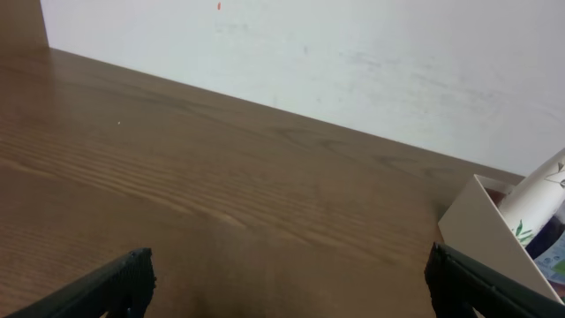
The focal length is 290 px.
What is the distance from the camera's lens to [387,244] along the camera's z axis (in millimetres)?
358

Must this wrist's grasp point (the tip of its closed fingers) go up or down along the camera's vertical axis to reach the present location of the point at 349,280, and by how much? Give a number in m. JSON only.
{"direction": "down", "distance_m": 0.093}

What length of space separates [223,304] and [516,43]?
628 mm

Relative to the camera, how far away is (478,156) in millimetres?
629

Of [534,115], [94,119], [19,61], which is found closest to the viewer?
[94,119]

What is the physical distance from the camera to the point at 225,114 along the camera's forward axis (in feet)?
1.792

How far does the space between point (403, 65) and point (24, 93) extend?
0.652 meters

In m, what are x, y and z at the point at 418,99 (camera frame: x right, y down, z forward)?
(0.270, -0.121, 0.578)

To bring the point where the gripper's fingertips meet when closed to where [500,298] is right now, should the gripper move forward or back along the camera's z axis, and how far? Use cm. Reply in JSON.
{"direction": "back", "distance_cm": 3.1}

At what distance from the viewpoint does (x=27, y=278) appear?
0.229m

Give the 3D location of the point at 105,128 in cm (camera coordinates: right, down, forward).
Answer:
(-26.7, -4.6, 42.1)

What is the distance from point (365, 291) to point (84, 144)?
1.294 feet

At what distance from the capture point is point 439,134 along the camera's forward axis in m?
0.612

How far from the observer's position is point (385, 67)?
55.4 cm

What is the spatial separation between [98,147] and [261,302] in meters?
0.298

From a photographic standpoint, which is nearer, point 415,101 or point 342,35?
point 342,35

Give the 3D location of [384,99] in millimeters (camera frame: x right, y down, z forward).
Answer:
(202, -123, 587)

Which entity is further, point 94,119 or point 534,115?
point 534,115

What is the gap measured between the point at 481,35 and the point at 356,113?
10.10 inches

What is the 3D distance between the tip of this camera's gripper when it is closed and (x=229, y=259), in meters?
0.211

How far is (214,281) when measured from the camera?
0.264 meters

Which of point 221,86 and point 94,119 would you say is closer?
point 94,119

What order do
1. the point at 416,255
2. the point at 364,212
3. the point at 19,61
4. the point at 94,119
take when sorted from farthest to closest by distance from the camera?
the point at 19,61 → the point at 94,119 → the point at 364,212 → the point at 416,255

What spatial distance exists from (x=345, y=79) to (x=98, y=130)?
440 mm

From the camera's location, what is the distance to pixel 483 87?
1.810 ft

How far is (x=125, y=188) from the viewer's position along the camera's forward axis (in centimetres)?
33.3

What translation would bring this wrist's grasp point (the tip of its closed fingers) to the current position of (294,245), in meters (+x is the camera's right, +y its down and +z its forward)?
(0.011, 0.063, 0.227)
